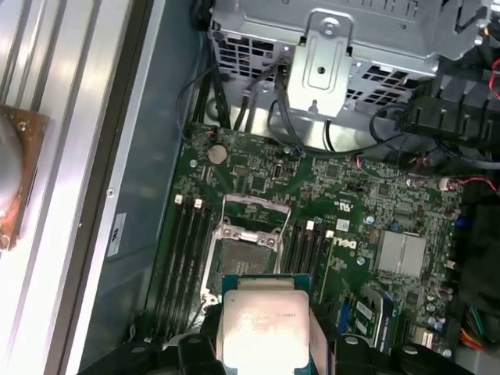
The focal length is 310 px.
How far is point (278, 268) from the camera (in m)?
0.322
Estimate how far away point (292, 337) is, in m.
0.150
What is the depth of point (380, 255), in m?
0.317
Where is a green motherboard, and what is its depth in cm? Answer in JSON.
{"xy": [369, 230], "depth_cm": 32.5}
